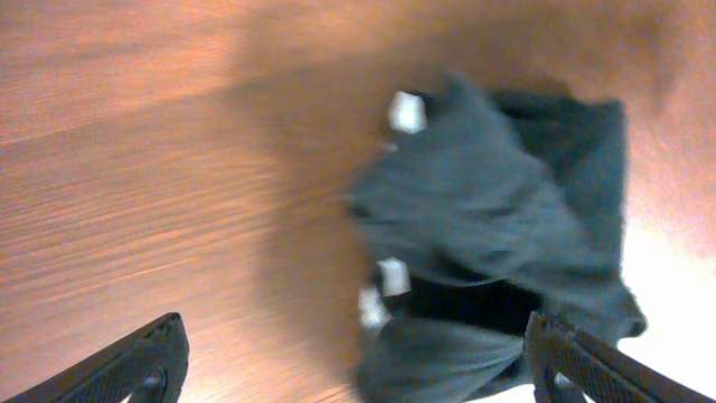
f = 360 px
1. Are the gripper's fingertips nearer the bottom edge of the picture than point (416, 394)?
No.
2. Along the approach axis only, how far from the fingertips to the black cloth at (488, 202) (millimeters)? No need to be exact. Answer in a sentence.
Ignoring sideways offset, the black cloth is ahead of the fingertips along the tool axis by 103 millimetres.
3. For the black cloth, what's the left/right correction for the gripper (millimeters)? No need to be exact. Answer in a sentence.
Measured sideways from the fingers, the position of the black cloth is 69 millimetres right.
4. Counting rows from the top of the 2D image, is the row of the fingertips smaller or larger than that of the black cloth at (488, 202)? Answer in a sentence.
The row number is larger for the fingertips.
